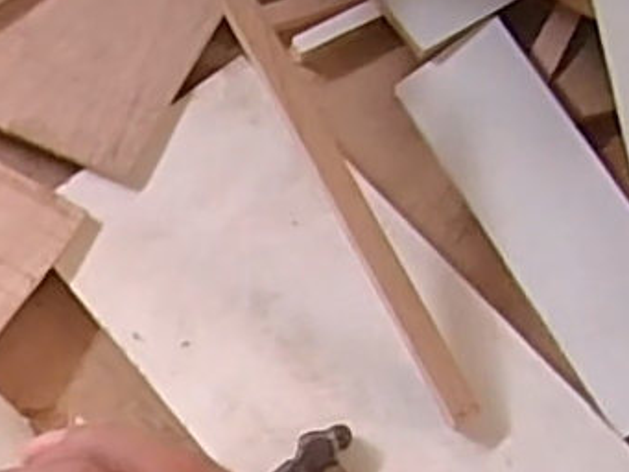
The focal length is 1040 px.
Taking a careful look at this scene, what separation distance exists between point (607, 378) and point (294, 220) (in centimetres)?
24.9

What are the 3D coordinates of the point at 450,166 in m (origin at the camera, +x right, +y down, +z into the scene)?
(0.104, -0.053, 0.799)

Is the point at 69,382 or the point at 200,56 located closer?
the point at 69,382

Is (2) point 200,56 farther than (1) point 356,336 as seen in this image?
Yes

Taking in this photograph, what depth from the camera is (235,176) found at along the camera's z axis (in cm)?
78.3

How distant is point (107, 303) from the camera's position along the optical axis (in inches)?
29.46

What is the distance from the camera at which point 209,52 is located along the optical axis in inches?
32.58

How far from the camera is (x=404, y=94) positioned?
819 mm

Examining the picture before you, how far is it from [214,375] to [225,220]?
0.118m

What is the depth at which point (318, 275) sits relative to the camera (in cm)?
75.4

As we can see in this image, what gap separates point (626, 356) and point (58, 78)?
476mm

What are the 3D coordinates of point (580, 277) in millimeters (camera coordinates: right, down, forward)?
(188, 30, 744)

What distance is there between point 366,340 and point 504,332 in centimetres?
9.8

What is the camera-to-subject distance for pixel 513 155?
30.75 inches

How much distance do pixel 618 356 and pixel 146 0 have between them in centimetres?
45.7

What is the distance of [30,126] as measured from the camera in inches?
31.27

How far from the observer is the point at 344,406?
716 mm

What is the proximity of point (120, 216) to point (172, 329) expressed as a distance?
96 mm

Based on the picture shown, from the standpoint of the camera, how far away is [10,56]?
2.690ft

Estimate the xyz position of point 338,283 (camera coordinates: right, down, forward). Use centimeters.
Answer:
(1.7, 3.4, 75.0)

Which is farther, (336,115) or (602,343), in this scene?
(336,115)
